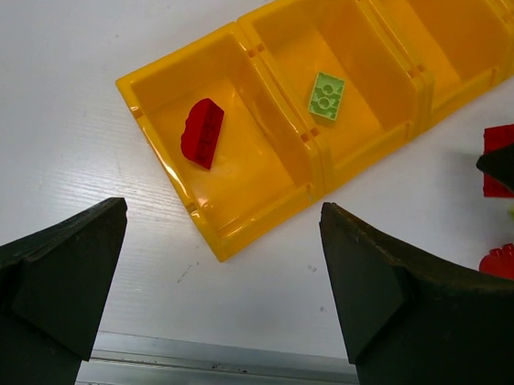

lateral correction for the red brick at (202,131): Left.
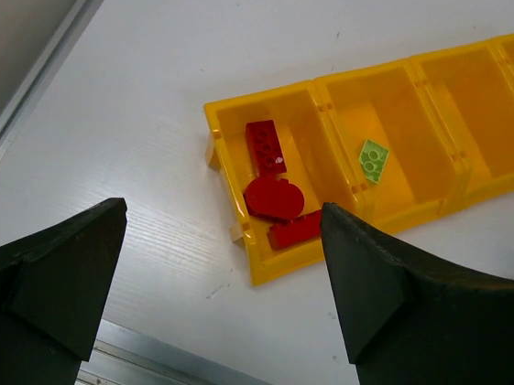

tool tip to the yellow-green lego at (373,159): 0.314 m.
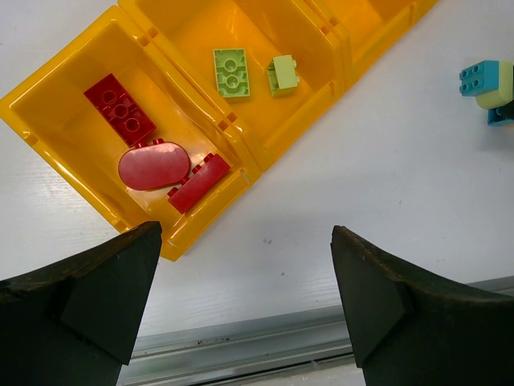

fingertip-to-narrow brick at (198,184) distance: 0.153 m.
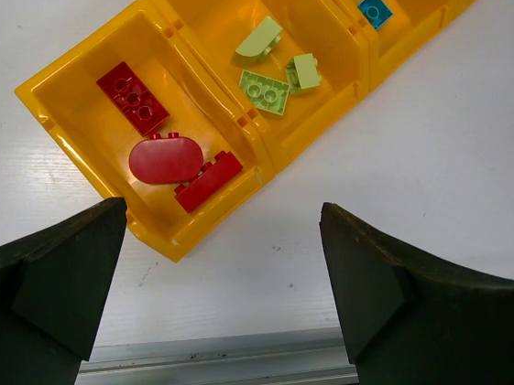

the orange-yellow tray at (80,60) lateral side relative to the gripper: Left.
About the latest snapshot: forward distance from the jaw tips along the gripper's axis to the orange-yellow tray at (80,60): 0.147 m.
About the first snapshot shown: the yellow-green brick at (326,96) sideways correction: Right 0.099 m.
